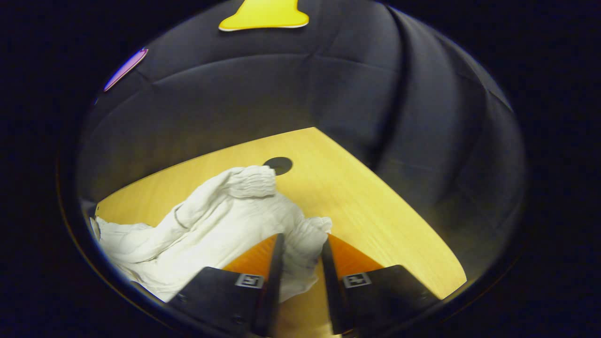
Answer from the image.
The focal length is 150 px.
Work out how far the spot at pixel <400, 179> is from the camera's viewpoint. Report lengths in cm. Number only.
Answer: 41.4
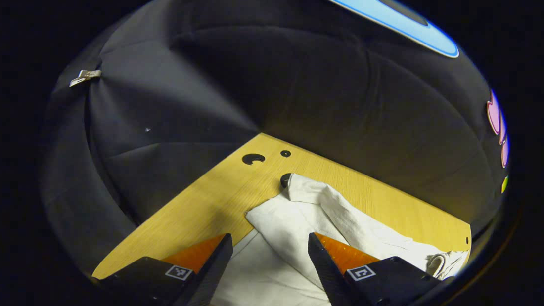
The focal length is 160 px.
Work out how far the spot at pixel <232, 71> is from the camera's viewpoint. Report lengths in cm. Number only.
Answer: 27.5
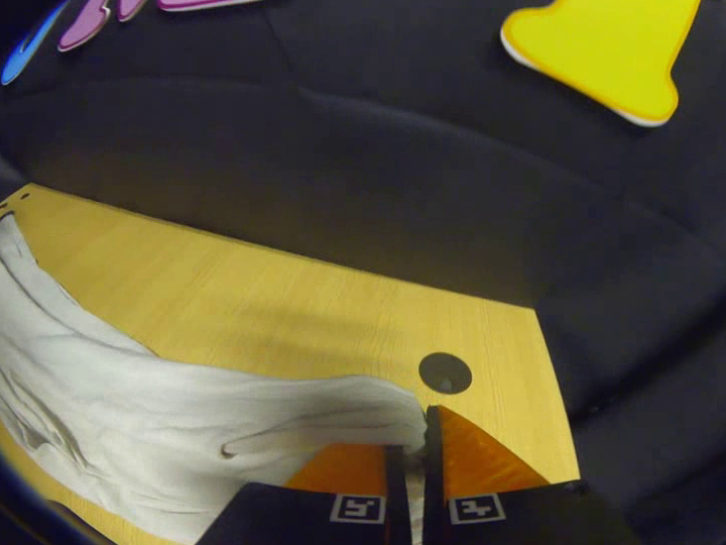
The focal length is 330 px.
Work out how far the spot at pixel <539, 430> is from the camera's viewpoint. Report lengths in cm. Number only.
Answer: 24.7
